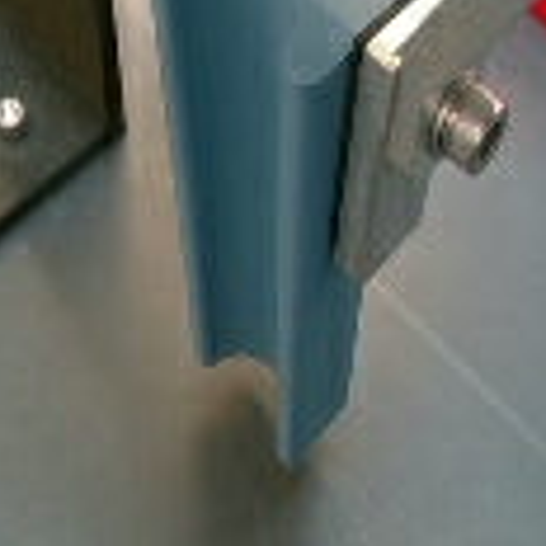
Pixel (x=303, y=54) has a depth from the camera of 10.9 cm.
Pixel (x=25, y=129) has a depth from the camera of 24.9 cm.
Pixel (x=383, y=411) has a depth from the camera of 21.5 cm.
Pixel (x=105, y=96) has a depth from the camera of 24.7 cm.
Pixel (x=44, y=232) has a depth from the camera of 23.7 cm.
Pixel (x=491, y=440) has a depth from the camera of 21.3 cm.
